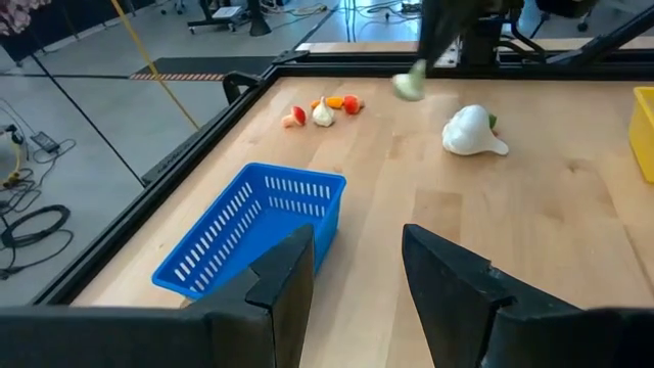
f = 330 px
Prompt: How far does the camera sit from the blue basket at pixel (248, 222)? Give it in inches.
Response: 13.8

Prompt: I need to know: is the spot at pixel (149, 274) over 8.4 inches from the camera?
Response: Yes.

Prompt: Distance of the spot at pixel (217, 263) from the lens? Give it in inches.
Response: 12.3

Prompt: What's the camera's distance to the spot at pixel (60, 147)? Give it in inches.
Response: 91.6

Prompt: Which one is more distant from the lens: the spot at pixel (87, 258) or the spot at pixel (197, 32)?
Response: spot at pixel (197, 32)

Prompt: Camera-to-spot at pixel (368, 205) range? Give it in inches.
Response: 14.2

Prompt: What's the distance to the spot at pixel (209, 87) from the camera position? Give it in inches.
Response: 108.6

